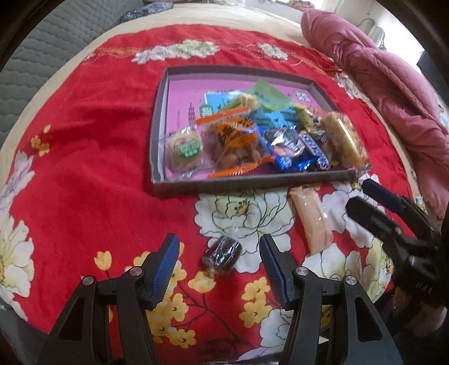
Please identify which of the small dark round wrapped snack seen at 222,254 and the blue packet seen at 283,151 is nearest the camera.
small dark round wrapped snack
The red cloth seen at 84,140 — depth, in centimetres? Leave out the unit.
18.4
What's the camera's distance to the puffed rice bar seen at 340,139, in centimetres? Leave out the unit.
17.8
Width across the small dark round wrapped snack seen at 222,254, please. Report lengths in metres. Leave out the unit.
0.026
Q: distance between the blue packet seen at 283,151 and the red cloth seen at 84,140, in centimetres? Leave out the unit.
26.8
